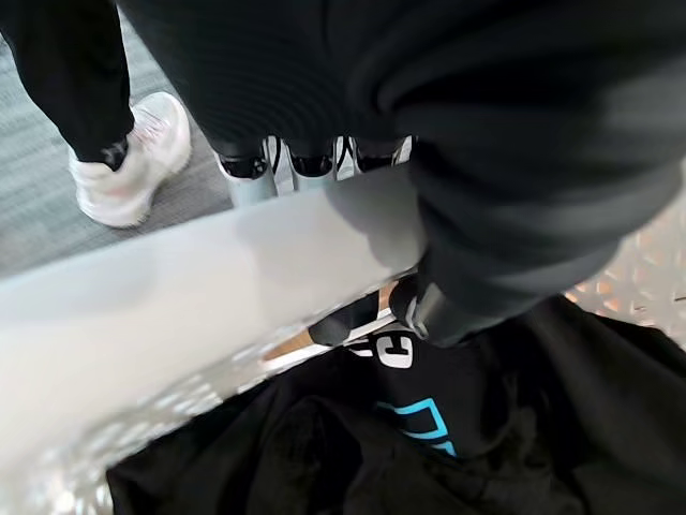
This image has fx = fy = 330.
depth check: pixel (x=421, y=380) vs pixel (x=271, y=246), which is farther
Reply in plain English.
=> Pixel (x=421, y=380) lies farther out.
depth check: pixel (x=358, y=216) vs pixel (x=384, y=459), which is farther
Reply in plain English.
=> Pixel (x=384, y=459) lies farther out.
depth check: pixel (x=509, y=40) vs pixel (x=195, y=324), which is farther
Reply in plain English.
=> Pixel (x=195, y=324) lies farther out.
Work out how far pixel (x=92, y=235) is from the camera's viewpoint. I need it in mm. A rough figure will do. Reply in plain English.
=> Depth: 574 mm.
